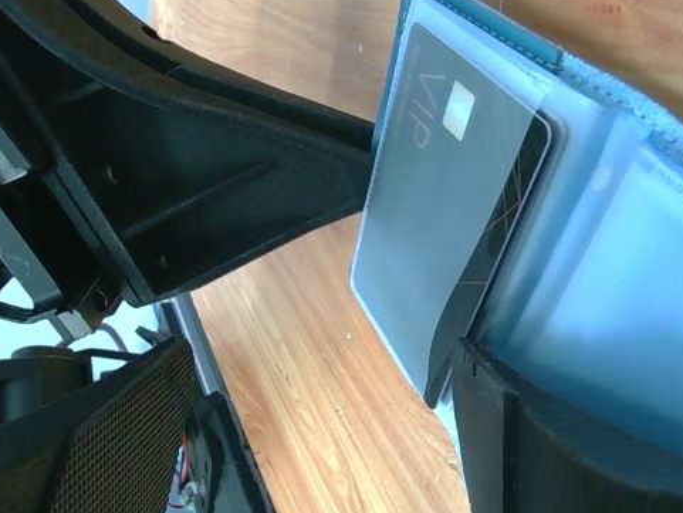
How far does the camera sit from the spot at x=582, y=175 in inches? Roughly is fine. Answer: 4
Please compare the spot at x=273, y=424 and the spot at x=50, y=354 and say which is nearer to the camera. Answer: spot at x=273, y=424
Estimate how far from the lens the spot at x=14, y=361 is. Report lengths in inches. Roughly is fine. Answer: 16
I need the actual distance from the spot at x=154, y=337 to the spot at x=50, y=354, not the on-screen one. Report lengths in inches. Roughly is fine. Answer: 4
Is the spot at x=338, y=387 further away from the camera than the spot at x=154, y=337? Write 1 for yes and 0 for no. Answer: 0
Distance of the spot at x=162, y=463 from camera < 2 in? Write 1 for yes and 0 for no. Answer: 0
